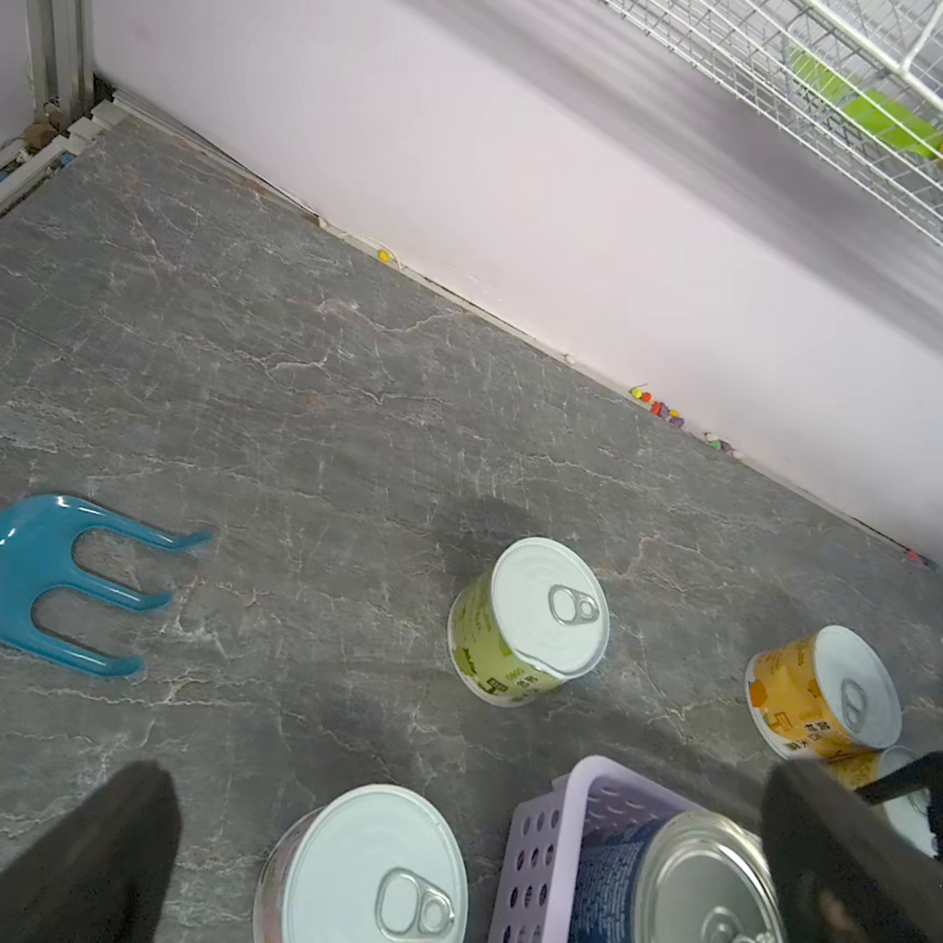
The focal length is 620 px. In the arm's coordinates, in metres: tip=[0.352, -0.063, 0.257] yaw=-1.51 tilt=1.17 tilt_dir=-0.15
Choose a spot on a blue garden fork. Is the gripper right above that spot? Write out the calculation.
Blue garden fork: pixel (17, 557)
Going straight down, the gripper lands at: (219, 891)
Error right in the picture: about -0.122 m
Error up in the picture: about 0.123 m
Picture right, in the arm's axes = (cos(yaw), sin(yaw)) = (cos(-1.51), sin(-1.51)) = (0.061, -0.998)
Picture up, in the arm's axes = (-sin(yaw), cos(yaw)) = (0.998, 0.061)
Move = error right * picture right + error up * picture up = -0.122 * (0.061, -0.998) + 0.123 * (0.998, 0.061) = (0.115, 0.129) m
Target = tip + move = (0.352, -0.063) + (0.115, 0.129) = (0.467, 0.066) m
Length of the move = sqrt(0.115^2 + 0.129^2) = 0.173 m
Lined up (within 0.02 m)? 0.173 >= 0.02, so no
